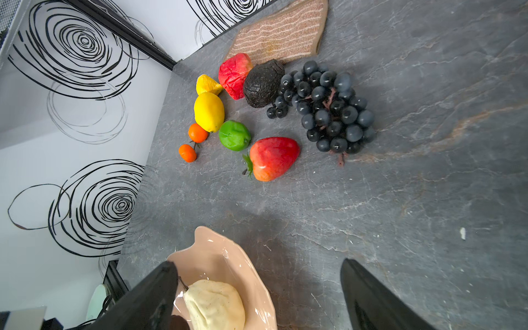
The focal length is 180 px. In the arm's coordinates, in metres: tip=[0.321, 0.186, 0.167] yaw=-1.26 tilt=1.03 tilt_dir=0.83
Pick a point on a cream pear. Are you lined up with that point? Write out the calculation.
Cream pear: pixel (213, 305)
Spot straight below the gripper: (343, 253)
Gap right in the picture ≈ -0.148 m
Gap up in the picture ≈ -0.059 m
Picture right, in the arm's axes = (cos(yaw), sin(yaw)) = (cos(-1.26), sin(-1.26)) = (0.306, -0.952)
Picture up, in the arm's axes = (-sin(yaw), cos(yaw)) = (0.952, 0.306)
Move = gap right × picture right + gap up × picture up = -0.148 × (0.306, -0.952) + (-0.059) × (0.952, 0.306) = (-0.101, 0.123) m
Goal = tip + move = (0.321, 0.186) + (-0.101, 0.123) = (0.220, 0.309) m
Length of the move = √((-0.101)² + 0.123²) = 0.159 m
Lined up (within 0.02 m)? 0.159 ≥ 0.02, so no
